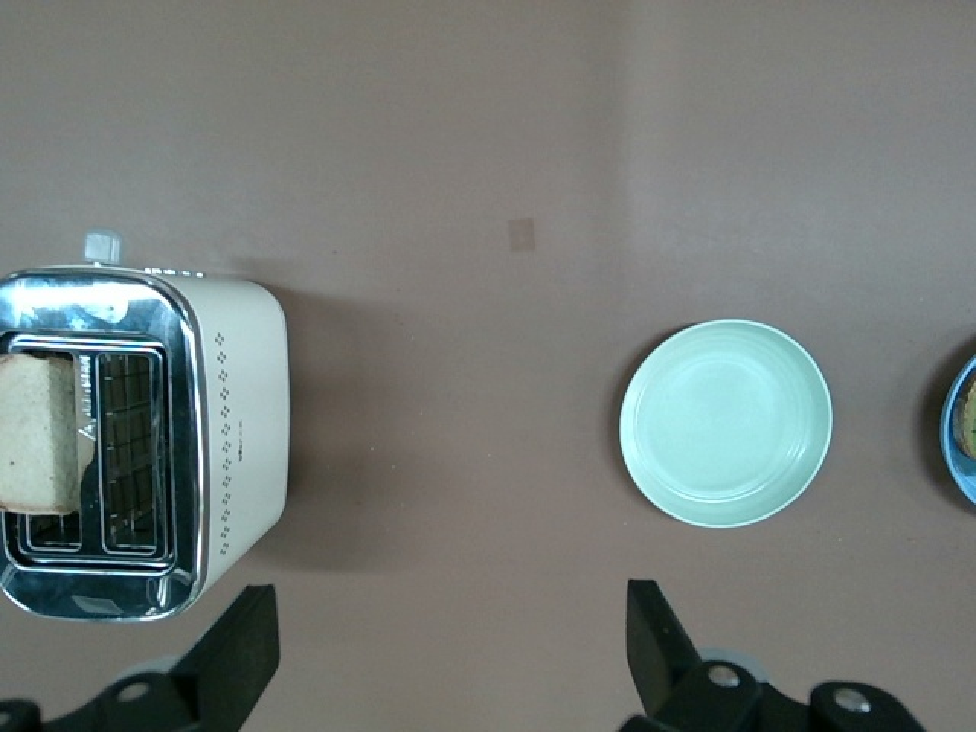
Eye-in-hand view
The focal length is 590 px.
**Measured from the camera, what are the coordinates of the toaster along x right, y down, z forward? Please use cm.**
-20.9, -1.2, 38.9

